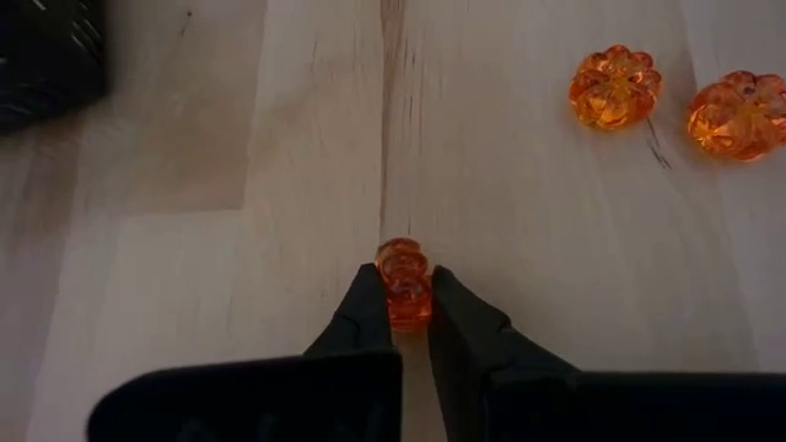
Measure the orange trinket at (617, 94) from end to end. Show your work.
Actual size ≈ 2.1 cm
Edges: (601, 53), (629, 123)
Size in the image = √((629 − 601)² + (123 − 53)²) = 75 px
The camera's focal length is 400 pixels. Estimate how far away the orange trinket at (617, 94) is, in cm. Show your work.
Distance from the camera = focal length × actual size ÷ size in the image = 400 × 2.1 ÷ 75 = 11.2 cm
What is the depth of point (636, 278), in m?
0.099
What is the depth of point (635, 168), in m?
0.106
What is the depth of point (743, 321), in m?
0.093
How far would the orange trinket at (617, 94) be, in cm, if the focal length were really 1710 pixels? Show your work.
Distance from the camera = focal length × actual size ÷ size in the image = 1710 × 2.1 ÷ 75 = 47.9 cm
